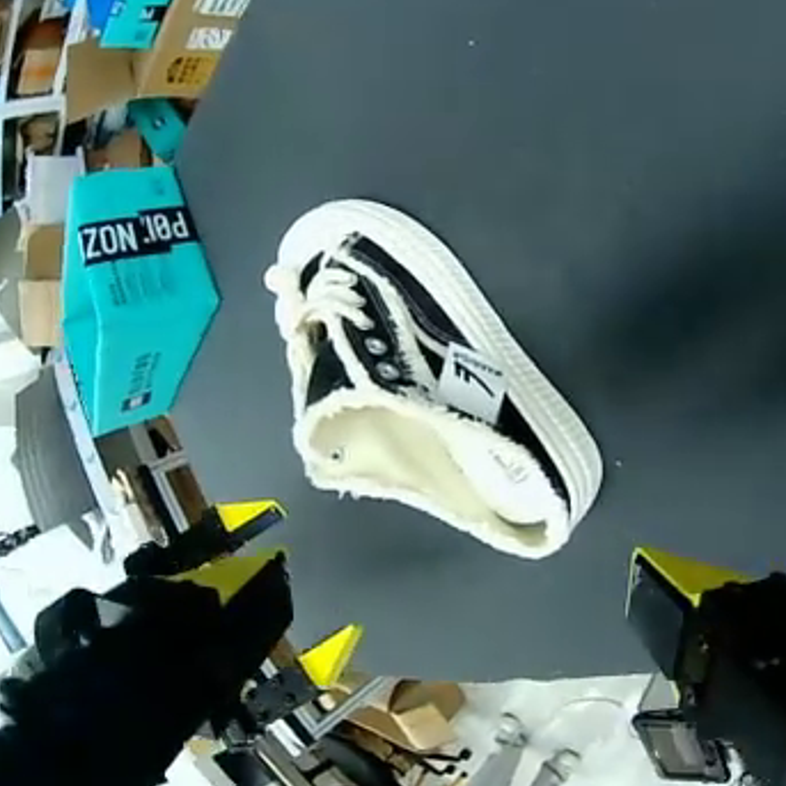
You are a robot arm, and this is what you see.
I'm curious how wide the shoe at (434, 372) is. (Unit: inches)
5.6 inches or so.
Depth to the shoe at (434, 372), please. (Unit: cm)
Around 24.5 centimeters.
